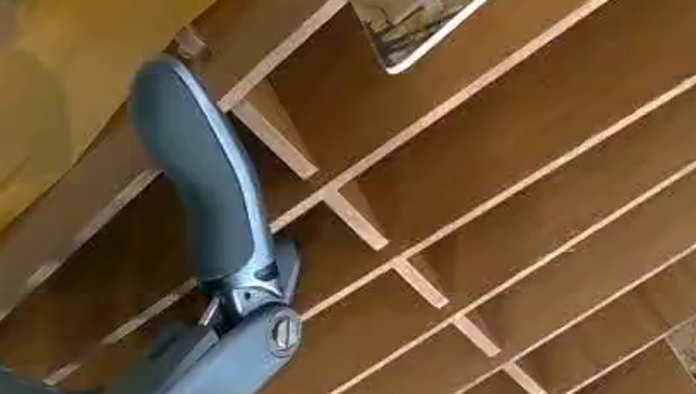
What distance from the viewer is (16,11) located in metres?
0.181

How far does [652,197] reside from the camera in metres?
0.192

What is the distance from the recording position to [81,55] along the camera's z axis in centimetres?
16.5

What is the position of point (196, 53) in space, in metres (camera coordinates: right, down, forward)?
(-0.030, -0.028, 0.147)

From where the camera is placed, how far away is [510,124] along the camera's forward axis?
0.170 metres

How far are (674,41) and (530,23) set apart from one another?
0.118ft

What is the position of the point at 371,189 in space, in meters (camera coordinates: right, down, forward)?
(0.005, -0.002, 0.178)

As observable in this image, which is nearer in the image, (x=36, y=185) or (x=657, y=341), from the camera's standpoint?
(x=36, y=185)

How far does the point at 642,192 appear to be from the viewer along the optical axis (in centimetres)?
17.2

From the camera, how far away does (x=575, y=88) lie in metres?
0.166

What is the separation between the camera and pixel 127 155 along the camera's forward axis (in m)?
0.151

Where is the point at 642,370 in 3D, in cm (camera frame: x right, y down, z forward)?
(9.0, 5.4, 23.0)

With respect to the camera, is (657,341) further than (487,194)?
Yes

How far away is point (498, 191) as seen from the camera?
6.50 inches

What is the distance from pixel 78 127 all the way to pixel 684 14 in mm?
131

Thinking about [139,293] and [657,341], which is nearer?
[139,293]

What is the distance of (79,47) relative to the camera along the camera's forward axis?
6.54 inches

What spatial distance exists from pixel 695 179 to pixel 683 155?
0.074 ft

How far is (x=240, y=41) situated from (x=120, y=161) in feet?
0.116

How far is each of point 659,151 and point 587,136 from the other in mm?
23

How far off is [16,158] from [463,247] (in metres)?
0.108
